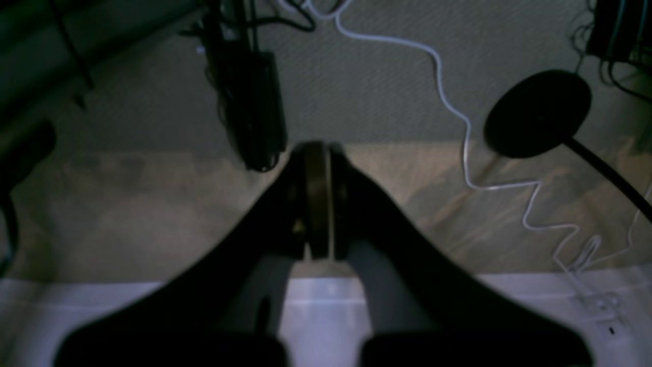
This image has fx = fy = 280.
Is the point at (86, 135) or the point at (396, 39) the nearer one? The point at (396, 39).
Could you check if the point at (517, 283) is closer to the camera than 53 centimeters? No.
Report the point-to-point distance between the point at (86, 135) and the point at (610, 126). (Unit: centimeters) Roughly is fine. Roughly 114 centimeters.
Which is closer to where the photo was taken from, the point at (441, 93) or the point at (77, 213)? The point at (441, 93).
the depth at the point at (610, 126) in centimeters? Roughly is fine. Roughly 60 centimeters.
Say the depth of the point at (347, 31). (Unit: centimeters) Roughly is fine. Roughly 47 centimeters.
